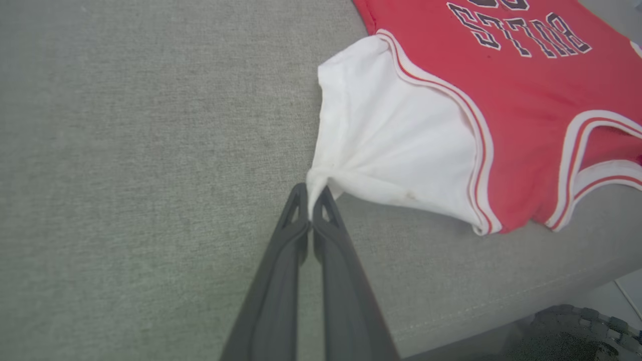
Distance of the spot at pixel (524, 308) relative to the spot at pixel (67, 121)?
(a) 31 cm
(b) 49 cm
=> (a)
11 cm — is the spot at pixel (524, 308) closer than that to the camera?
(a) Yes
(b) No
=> (b)
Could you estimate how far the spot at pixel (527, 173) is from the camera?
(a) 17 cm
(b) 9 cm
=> (a)
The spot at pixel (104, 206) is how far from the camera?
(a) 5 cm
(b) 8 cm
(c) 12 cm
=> (c)
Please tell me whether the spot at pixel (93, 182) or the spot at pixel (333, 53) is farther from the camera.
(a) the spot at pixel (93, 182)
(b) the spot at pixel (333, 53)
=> (b)
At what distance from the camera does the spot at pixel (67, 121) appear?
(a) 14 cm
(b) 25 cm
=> (a)
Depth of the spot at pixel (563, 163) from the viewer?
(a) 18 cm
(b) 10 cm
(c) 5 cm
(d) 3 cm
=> (a)
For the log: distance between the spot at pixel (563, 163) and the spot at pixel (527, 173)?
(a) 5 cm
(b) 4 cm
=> (b)
